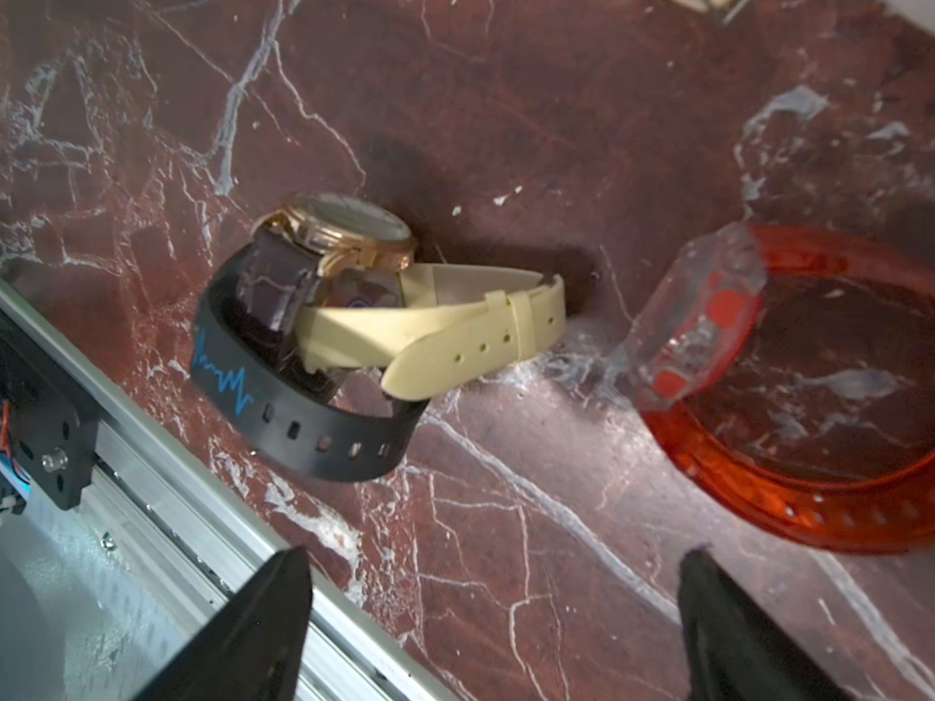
Is the separation between the red watch at <852, 397> and the tool tip below 2 in?
Answer: No.
